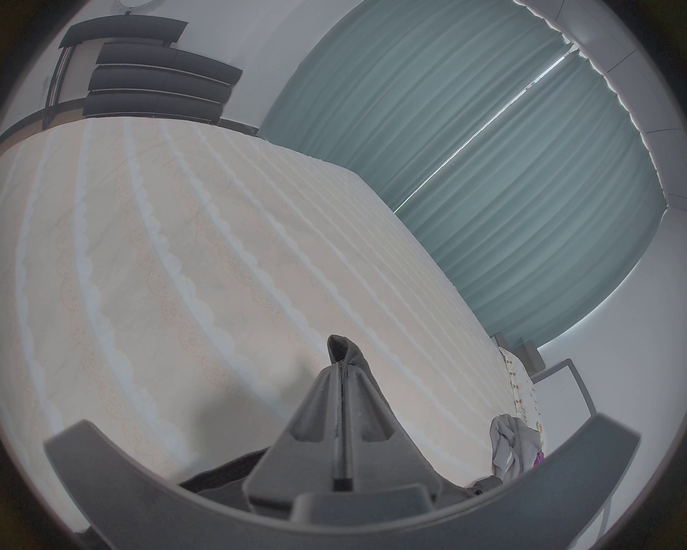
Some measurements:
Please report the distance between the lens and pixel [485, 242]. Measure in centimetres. 110.4 centimetres
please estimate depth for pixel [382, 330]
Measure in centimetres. 27.9 centimetres
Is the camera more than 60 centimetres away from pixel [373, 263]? Nope
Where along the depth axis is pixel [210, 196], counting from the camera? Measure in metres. 0.205 metres
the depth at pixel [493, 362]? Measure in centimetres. 69.7 centimetres
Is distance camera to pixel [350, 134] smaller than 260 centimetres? Yep
